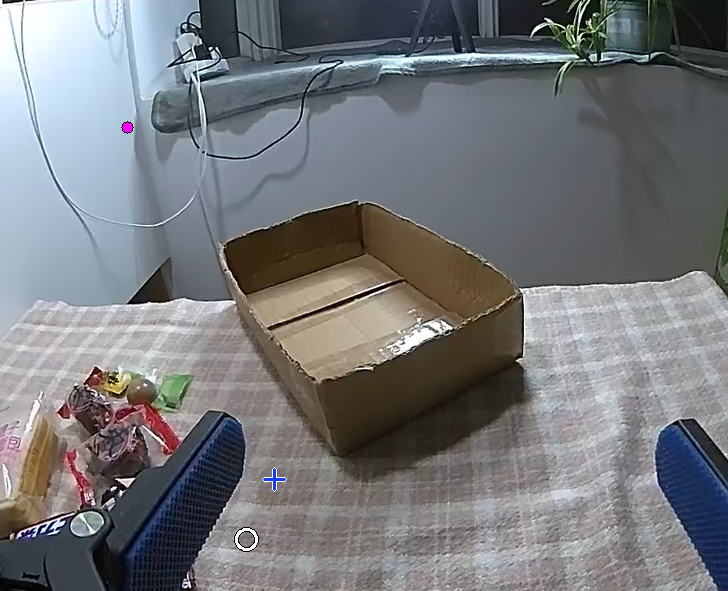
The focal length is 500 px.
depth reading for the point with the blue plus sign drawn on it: 30.1 cm
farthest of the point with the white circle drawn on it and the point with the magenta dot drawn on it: the point with the magenta dot drawn on it
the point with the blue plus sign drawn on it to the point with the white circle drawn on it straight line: 4.9 cm
